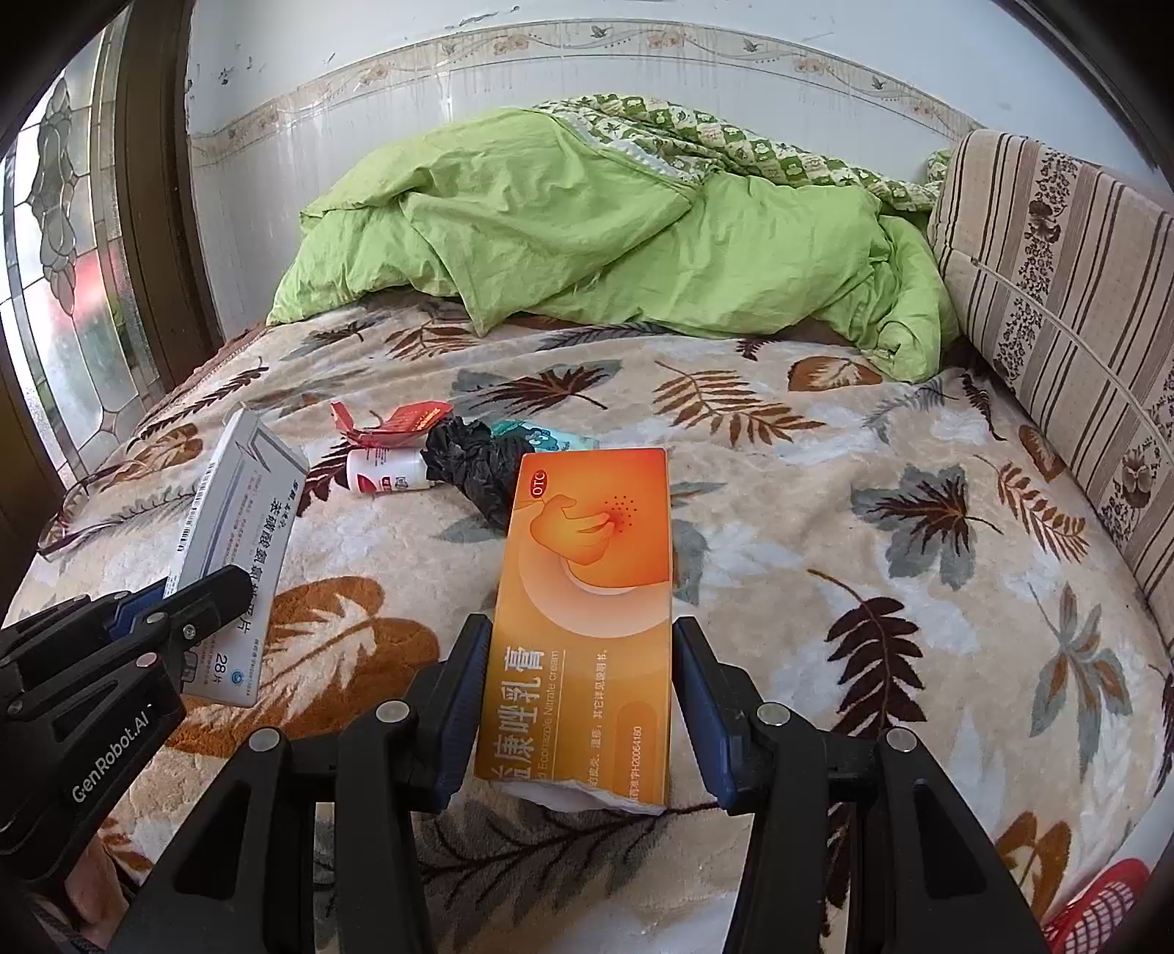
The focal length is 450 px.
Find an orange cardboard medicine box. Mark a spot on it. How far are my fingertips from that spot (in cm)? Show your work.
Where the fingertips would meet: at (582, 630), depth ~ 12.9 cm
Orange cardboard medicine box: at (580, 654), depth ~ 10.4 cm
Forward = object depth - fingertip depth = 10.4 - 12.9 = -2.5 cm
Right of the fingertips ~ -0.1 cm
Down from the fingertips ~ -0.1 cm
Straight-line distance = sqrt(forward**2 + right**2 + down**2) = sqrt((-2.5)**2 + (-0.1)**2 + (-0.1)**2) = 2.5 cm
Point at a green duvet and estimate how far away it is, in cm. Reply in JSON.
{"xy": [593, 210], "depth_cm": 48.7}
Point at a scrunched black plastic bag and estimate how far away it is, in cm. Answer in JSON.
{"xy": [462, 455], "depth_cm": 24.6}
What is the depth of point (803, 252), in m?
0.464
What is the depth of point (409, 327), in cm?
52.9
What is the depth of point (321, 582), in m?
0.227
